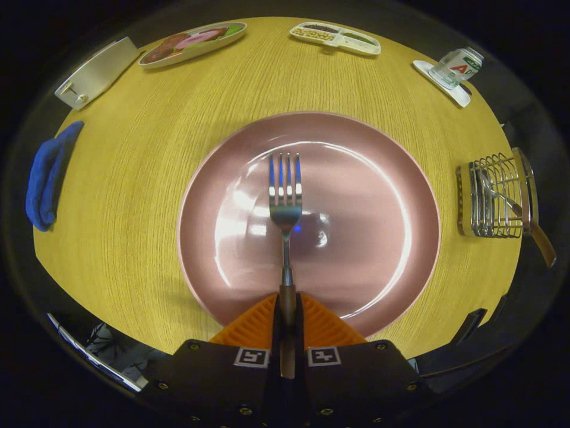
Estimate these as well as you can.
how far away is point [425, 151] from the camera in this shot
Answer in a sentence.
The depth of point [425, 151] is 167 mm.

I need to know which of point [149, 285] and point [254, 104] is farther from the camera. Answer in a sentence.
When point [149, 285] and point [254, 104] are compared by camera distance, the farther is point [254, 104].

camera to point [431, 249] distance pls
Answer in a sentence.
The distance from the camera to point [431, 249] is 129 mm.

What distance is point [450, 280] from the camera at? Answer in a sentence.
The depth of point [450, 280] is 152 mm.

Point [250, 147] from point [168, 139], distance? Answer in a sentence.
distance from point [250, 147] to point [168, 139] is roughly 96 mm

